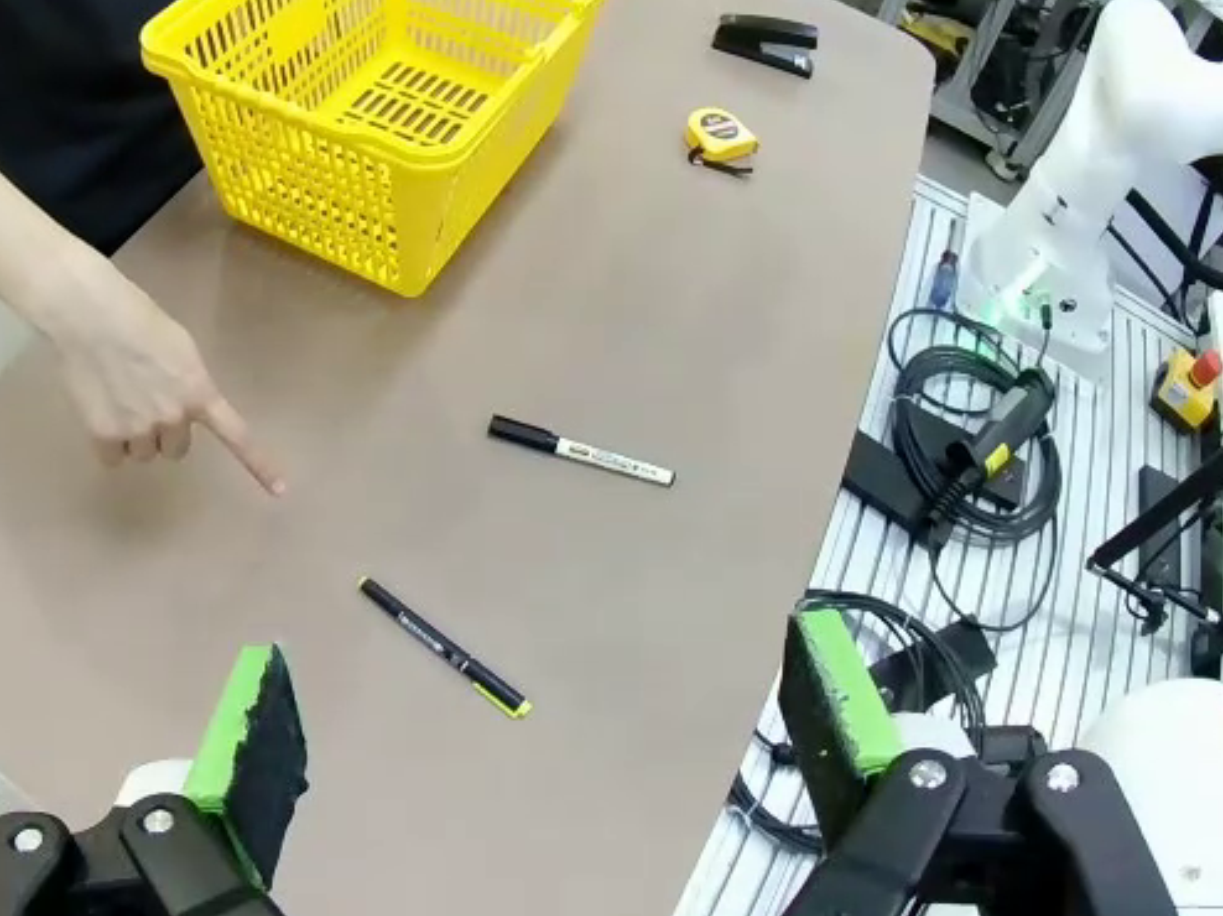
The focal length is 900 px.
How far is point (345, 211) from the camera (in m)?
0.620
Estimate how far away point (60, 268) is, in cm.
47.2
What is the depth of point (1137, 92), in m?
0.676
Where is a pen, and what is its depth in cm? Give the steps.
Pixel: (441, 647)
Edges: (362, 579), (525, 713)
Size in the image = √((525 − 362)² + (713 − 579)²) = 211 px
Real size ≈ 13.3 cm
Distance from the camera = focal length × real size / size in the image = 900 × 13.3 / 211 = 56.7 cm
